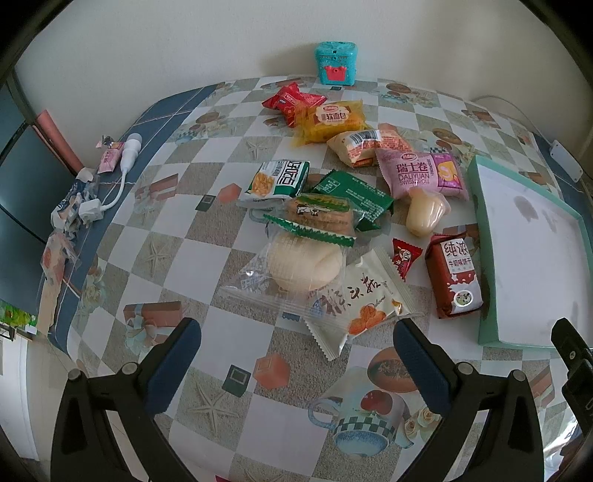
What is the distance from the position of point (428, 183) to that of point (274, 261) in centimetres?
17.8

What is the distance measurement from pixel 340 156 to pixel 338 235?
0.14 meters

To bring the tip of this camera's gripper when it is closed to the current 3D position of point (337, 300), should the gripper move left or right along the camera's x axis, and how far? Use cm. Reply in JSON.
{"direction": "right", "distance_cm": 3.3}

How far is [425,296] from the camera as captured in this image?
180 millimetres

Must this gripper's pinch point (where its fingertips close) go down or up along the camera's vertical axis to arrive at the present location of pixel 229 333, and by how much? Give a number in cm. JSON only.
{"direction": "down", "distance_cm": 3.5}

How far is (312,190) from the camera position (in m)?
0.22

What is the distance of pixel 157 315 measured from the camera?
0.671 ft

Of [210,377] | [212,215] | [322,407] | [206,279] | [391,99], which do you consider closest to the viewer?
[322,407]

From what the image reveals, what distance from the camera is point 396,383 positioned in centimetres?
15.1

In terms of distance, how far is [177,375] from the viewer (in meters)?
0.07

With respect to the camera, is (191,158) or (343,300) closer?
(343,300)

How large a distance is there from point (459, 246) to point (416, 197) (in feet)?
0.20

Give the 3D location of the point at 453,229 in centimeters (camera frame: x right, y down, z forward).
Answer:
(17.1, -2.7, 20.2)

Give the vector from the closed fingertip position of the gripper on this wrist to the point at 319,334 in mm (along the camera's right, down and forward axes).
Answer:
(19, 28, 41)

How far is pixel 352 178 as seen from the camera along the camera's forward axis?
0.708 feet

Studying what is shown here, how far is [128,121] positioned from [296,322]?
3.172 feet

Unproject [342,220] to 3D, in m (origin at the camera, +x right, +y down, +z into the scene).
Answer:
(0.033, -0.024, 0.156)

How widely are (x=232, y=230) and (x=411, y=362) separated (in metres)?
0.21

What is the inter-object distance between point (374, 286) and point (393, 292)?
1.7 cm

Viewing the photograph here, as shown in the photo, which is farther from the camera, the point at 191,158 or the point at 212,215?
the point at 191,158

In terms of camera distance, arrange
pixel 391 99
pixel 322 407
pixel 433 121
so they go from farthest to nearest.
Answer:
pixel 391 99, pixel 433 121, pixel 322 407

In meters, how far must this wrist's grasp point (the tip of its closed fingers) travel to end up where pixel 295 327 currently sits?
0.06

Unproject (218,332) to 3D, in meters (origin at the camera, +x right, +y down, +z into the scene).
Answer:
(-0.070, 0.071, 0.190)

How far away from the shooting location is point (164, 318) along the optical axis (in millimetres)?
202

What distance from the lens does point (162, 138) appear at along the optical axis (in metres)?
0.37

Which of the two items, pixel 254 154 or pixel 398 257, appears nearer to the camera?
pixel 398 257

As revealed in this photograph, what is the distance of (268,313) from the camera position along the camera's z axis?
0.635ft
